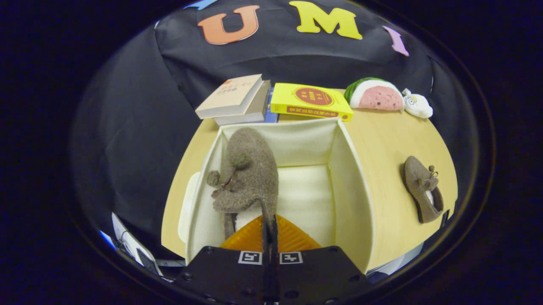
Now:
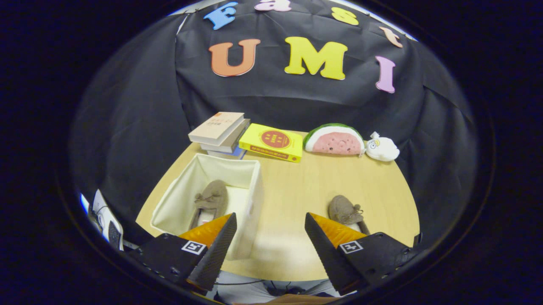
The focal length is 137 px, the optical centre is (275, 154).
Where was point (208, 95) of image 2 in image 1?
[208, 67]
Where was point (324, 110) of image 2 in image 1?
[349, 67]
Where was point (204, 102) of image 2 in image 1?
[205, 76]
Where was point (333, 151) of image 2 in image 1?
[380, 106]
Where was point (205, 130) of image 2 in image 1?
[219, 100]
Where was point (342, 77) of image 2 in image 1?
[359, 37]
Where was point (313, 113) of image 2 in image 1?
[338, 71]
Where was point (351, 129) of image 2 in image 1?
[390, 84]
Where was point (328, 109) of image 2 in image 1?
[352, 66]
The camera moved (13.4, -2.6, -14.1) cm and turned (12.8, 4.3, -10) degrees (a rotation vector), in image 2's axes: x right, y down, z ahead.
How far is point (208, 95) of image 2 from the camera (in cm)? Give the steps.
Same point in image 1: (208, 67)
Lens distortion: too large to triangulate
Depth by eye ≈ 77.8 cm
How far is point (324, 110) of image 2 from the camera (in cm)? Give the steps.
Same point in image 1: (349, 67)
Lens distortion: too large to triangulate
Depth by eye ≈ 78.5 cm
